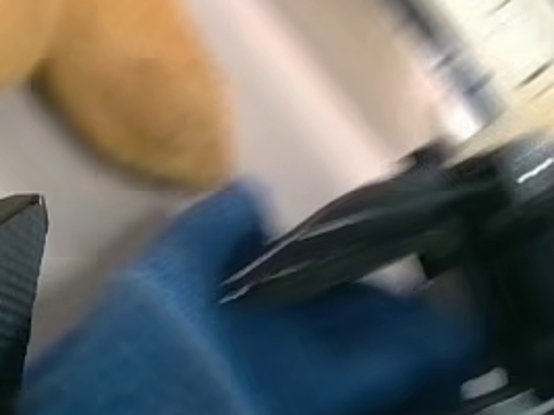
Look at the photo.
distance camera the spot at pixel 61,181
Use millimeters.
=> 158 mm
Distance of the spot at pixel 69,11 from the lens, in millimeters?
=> 174 mm
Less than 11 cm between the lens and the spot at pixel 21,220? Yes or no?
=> Yes
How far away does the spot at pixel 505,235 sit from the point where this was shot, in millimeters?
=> 194 mm
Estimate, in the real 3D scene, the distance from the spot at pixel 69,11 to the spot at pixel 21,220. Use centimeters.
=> 9.6 cm
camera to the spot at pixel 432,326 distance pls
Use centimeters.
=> 18.8 cm
